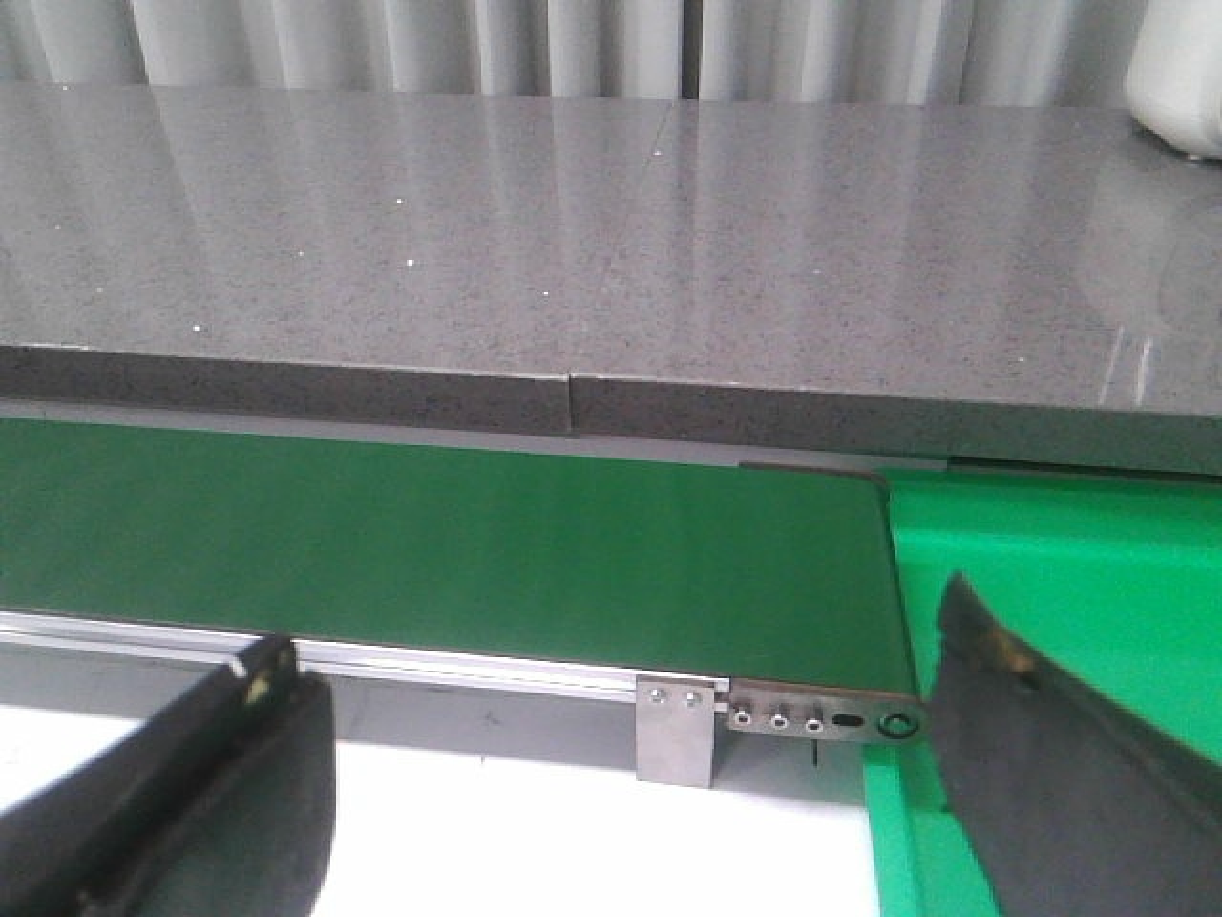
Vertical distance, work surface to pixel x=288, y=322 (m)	0.000
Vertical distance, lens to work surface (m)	0.276
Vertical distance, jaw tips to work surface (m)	0.185
